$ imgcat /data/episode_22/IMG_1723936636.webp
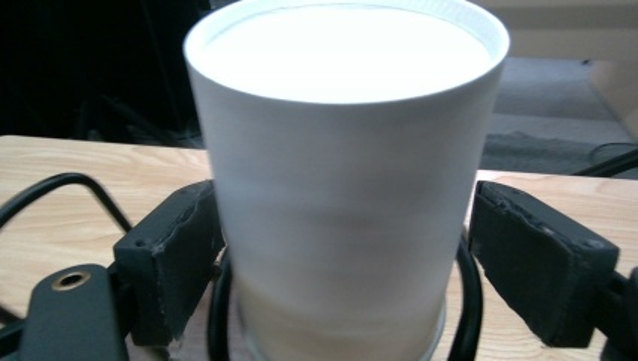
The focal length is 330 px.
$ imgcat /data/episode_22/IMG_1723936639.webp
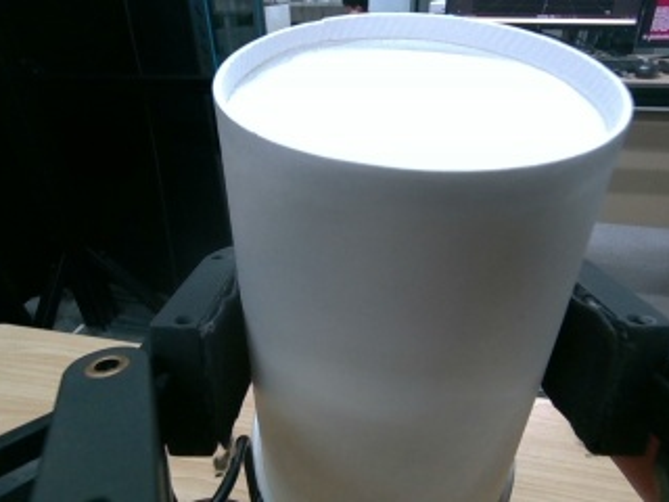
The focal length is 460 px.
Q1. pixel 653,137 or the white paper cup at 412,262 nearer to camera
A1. The white paper cup at 412,262

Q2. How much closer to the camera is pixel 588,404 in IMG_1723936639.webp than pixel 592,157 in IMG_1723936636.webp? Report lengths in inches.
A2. 48.3 in

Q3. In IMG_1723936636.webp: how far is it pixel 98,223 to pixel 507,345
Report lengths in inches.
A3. 13.8 in

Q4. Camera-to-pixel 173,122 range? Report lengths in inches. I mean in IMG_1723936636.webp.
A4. 52.6 in

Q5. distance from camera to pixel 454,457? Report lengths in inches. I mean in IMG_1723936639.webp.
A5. 2.7 in

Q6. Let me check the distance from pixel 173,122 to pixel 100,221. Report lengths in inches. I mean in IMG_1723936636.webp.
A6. 44.5 in

